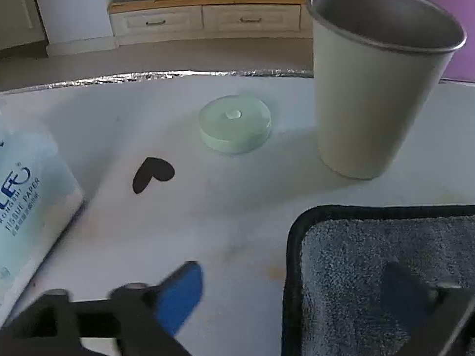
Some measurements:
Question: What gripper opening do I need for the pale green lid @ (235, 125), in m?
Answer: It's about 0.050 metres across.

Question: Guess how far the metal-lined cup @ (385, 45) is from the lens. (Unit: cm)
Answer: It's 14.7 centimetres away.

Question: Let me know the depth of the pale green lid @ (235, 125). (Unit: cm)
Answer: Somewhere near 24.6 centimetres.

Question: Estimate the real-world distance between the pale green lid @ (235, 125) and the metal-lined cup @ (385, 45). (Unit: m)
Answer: It's about 0.128 metres.

